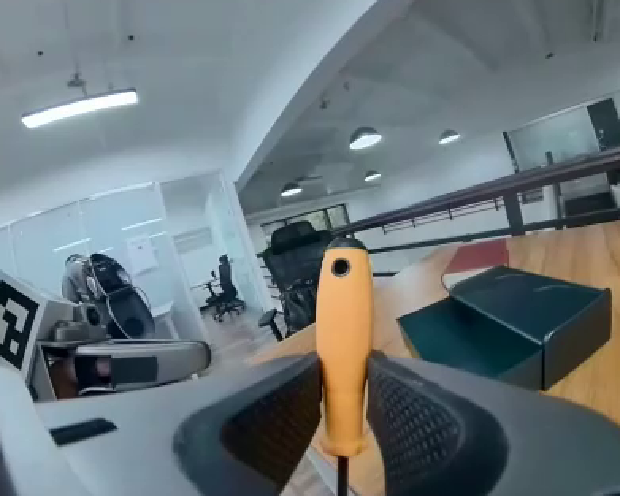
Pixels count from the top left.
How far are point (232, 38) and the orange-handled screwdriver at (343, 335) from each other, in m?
3.29 metres
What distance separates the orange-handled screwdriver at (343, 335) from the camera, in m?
0.11 metres
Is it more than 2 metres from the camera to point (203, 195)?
Yes
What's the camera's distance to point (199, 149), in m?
3.36 metres
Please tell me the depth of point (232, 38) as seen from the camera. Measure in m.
2.17 metres
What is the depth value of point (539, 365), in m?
0.18 metres
